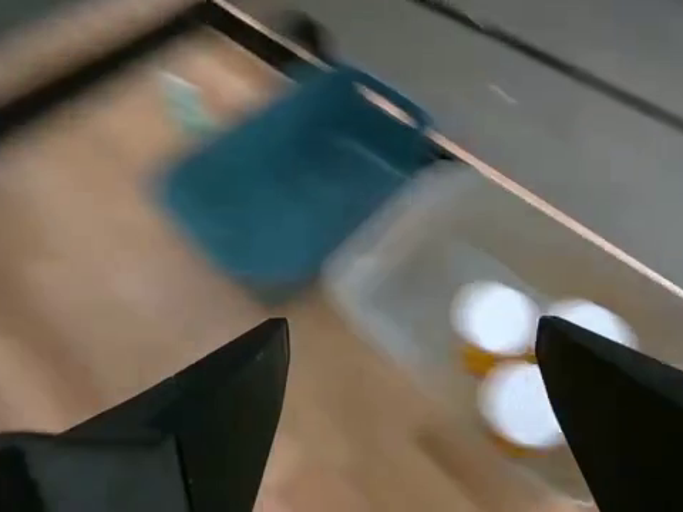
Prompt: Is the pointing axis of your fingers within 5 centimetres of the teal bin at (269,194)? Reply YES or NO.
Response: NO

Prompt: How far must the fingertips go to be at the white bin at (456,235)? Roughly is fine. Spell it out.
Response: twenty-eight centimetres

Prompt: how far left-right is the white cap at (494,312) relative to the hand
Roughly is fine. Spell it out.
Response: right six centimetres

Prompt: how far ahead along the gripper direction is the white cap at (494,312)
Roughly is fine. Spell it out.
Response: sixteen centimetres

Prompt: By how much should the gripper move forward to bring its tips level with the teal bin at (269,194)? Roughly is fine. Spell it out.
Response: thirty-two centimetres

